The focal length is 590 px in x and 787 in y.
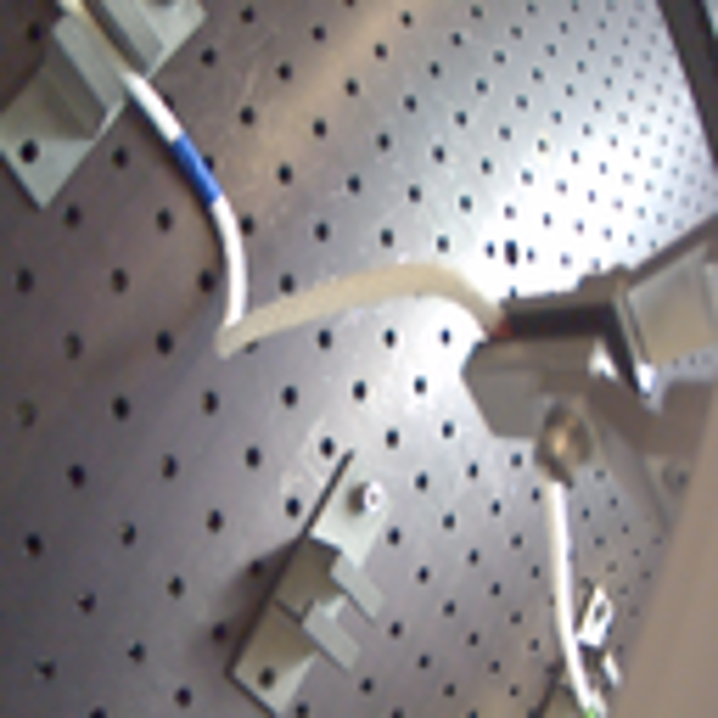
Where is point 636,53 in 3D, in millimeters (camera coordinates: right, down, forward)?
(215, -184, 408)

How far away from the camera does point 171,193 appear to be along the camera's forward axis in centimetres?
21.4

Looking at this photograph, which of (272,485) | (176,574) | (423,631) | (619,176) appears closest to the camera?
(176,574)

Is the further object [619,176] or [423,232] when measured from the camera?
[619,176]

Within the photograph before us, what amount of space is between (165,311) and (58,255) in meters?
0.044

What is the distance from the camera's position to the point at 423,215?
0.283 metres

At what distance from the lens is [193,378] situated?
22.0 cm

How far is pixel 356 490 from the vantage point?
256 mm

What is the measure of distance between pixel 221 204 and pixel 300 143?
45 millimetres

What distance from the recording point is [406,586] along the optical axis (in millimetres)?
277

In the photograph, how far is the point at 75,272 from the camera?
7.64 inches

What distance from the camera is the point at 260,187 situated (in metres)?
0.236

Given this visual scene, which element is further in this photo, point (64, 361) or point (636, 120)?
point (636, 120)

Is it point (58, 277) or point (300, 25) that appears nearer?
point (58, 277)

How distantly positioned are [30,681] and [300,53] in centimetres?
22.1

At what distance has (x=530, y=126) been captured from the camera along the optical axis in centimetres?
33.0

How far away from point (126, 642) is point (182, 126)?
151mm

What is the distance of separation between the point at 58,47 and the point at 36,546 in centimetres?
14.2

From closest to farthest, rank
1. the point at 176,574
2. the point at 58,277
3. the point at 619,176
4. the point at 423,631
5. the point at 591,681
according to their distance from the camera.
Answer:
the point at 58,277, the point at 176,574, the point at 423,631, the point at 591,681, the point at 619,176

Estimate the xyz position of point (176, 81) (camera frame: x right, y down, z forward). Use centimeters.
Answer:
(-7.4, -8.4, 21.5)

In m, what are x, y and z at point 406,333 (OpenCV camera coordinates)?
(0.020, -0.010, 0.276)

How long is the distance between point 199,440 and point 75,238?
74mm

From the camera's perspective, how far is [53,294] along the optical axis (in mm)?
190
